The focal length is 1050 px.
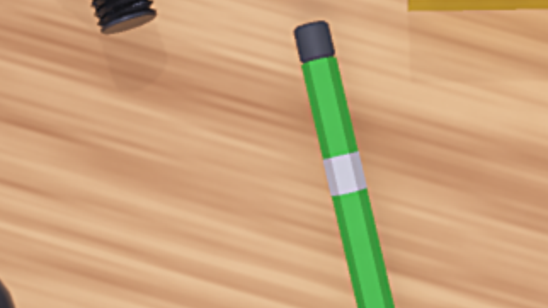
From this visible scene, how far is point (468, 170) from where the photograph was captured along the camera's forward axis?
0.300 metres

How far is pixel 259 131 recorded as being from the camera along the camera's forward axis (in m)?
0.306

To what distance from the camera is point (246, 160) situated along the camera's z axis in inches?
12.08

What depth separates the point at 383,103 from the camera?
302 mm

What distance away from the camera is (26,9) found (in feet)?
1.026

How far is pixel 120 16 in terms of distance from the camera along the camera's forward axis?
0.286m

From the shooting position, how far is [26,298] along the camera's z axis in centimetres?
31.4

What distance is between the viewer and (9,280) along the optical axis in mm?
315
